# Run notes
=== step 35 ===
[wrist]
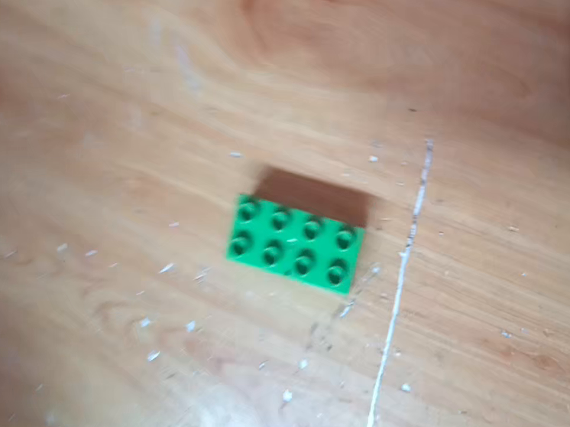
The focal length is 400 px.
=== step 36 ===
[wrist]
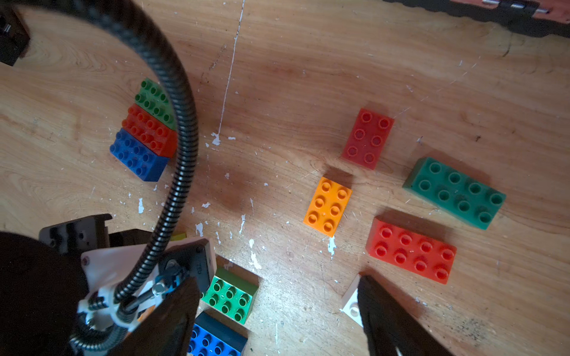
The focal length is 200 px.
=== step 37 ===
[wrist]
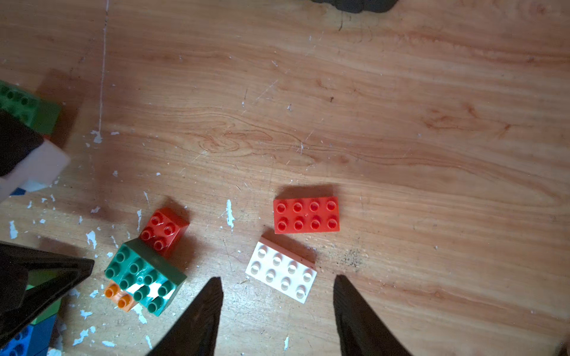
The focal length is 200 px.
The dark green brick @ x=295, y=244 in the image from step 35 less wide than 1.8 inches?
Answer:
Yes
